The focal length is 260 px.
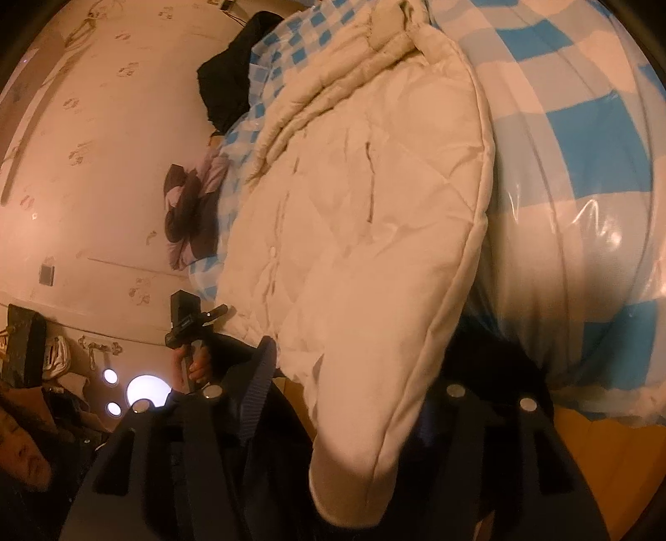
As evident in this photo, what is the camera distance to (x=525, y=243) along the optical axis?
3.71 inches

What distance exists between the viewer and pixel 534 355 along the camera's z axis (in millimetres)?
101

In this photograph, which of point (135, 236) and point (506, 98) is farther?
point (135, 236)

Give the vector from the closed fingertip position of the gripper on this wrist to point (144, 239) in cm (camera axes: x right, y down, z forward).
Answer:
(-74.8, -19.8, 66.9)

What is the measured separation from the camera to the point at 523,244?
0.095 m

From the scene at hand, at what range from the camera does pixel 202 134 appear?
2.876 feet

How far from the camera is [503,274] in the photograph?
0.109 meters

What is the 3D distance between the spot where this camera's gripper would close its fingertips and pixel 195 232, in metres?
0.678

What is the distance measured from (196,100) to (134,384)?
125.9cm

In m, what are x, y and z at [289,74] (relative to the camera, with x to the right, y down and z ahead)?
(-0.145, -0.649, 0.611)

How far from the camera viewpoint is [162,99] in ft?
2.474

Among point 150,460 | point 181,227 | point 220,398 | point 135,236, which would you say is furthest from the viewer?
point 135,236

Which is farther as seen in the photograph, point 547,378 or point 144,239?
point 144,239

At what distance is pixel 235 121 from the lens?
827 mm

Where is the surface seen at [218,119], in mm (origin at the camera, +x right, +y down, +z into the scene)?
(-478, -661, 829)

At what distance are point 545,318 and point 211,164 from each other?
0.823 metres

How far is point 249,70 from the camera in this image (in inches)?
28.03

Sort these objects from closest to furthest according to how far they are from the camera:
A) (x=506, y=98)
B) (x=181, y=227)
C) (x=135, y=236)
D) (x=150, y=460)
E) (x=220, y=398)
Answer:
(x=150, y=460)
(x=220, y=398)
(x=506, y=98)
(x=181, y=227)
(x=135, y=236)

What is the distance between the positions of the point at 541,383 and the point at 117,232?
3.882ft

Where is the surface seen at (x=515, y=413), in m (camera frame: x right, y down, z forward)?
(0.061, 0.045, 0.064)

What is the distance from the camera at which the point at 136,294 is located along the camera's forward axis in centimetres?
78.6

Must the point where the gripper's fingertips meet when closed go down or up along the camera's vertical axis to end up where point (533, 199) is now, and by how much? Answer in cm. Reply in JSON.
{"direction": "up", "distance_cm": 7.4}

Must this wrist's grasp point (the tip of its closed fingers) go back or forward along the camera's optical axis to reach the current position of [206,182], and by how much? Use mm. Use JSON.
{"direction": "forward", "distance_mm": 526}

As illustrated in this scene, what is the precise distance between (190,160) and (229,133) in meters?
0.246

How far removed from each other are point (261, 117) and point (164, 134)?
0.495m

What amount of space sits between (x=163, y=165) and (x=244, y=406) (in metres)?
1.127

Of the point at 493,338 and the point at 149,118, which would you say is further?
the point at 149,118
